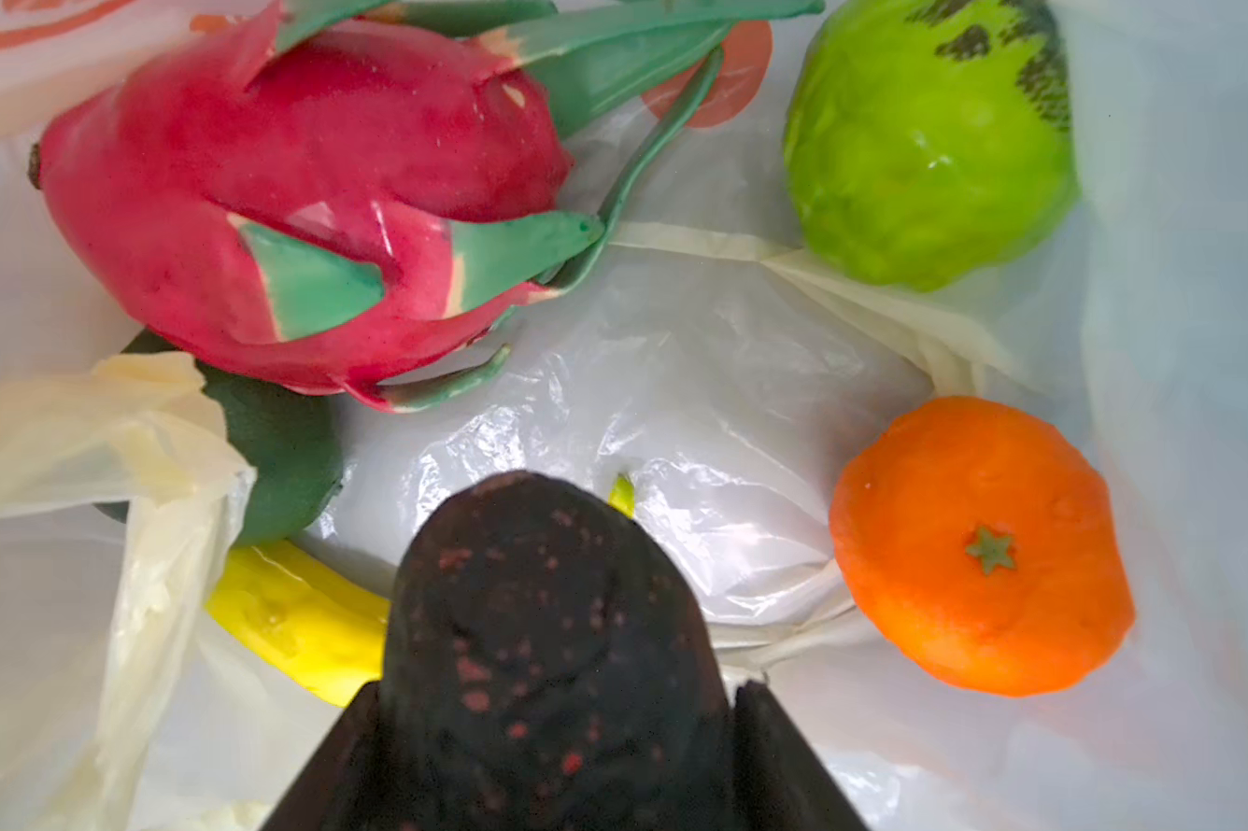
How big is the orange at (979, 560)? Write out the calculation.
Real size ≈ 6.5 cm
Endpoints: (894, 642), (1085, 460)
Apparent size = sqrt((1085 - 894)^2 + (642 - 460)^2) = 264 px
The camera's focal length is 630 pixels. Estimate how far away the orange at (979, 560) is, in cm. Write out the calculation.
Depth = focal length * real size / apparent size = 630 * 6.5 / 264 = 15.5 cm
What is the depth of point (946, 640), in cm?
16.2
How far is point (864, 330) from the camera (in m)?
0.21
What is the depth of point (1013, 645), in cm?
15.6
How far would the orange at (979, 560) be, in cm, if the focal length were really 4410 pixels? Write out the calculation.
Depth = focal length * real size / apparent size = 4410 * 6.5 / 264 = 108.6 cm
